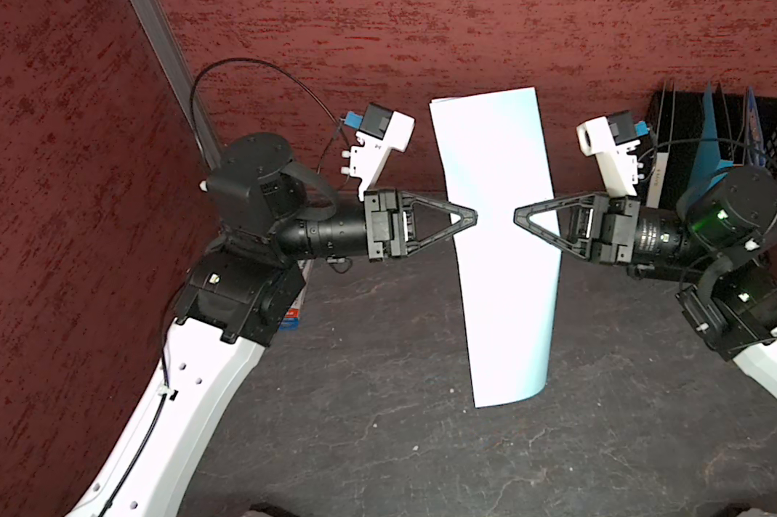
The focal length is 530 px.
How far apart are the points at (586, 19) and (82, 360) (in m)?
0.979
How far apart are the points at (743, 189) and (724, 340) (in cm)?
14.4
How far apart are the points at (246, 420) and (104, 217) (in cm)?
39.9
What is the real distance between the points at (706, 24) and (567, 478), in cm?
82.1
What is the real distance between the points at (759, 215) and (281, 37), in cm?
85.8
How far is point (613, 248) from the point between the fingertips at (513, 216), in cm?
9.9
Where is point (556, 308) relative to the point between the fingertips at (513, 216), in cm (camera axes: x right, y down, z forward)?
4.5, 9.2, 1.9
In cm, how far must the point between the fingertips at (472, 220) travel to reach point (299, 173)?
17.2
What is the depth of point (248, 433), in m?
0.878
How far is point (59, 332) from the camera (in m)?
0.729
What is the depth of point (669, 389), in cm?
93.5
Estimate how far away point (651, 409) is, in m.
0.911
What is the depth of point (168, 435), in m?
0.396
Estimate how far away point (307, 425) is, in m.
0.888
